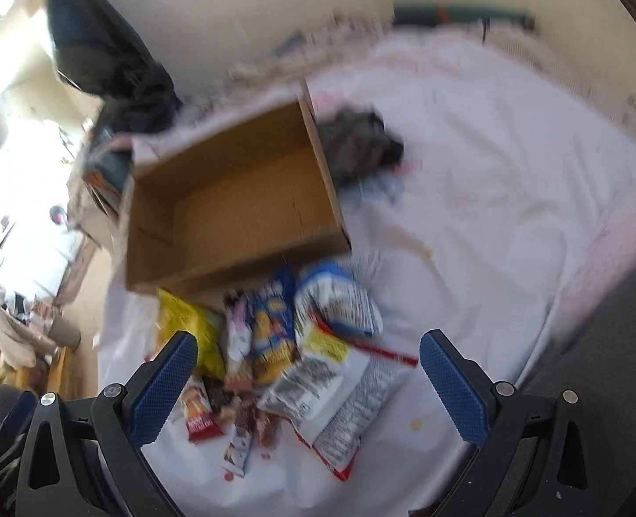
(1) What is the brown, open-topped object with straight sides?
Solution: A cardboard box
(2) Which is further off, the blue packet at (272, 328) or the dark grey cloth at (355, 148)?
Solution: The dark grey cloth.
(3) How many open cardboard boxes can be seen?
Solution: There is one open cardboard box.
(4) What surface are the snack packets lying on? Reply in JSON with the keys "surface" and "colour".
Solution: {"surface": "cloth sheet", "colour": "white"}
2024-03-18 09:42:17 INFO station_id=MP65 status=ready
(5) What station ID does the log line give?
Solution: The station ID is MP65.
